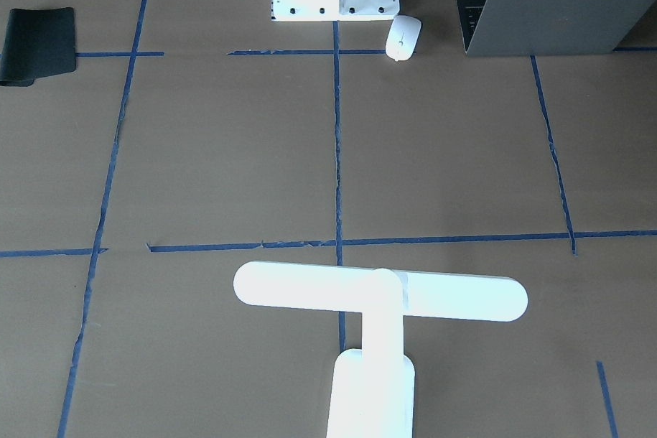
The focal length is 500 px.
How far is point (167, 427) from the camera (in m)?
0.713
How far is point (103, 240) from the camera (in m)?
0.820
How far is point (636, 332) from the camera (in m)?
0.796
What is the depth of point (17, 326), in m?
0.759
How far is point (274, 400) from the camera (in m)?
0.731
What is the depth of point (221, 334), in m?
0.766
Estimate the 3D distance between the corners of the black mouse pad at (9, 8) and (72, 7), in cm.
11.6
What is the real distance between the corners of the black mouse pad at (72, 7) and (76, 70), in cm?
15.9
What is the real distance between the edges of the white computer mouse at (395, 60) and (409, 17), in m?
0.109
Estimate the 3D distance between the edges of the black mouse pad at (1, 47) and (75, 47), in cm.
13.5
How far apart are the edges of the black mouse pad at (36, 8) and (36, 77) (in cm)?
16.2
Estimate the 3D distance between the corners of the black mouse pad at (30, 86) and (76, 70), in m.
0.085
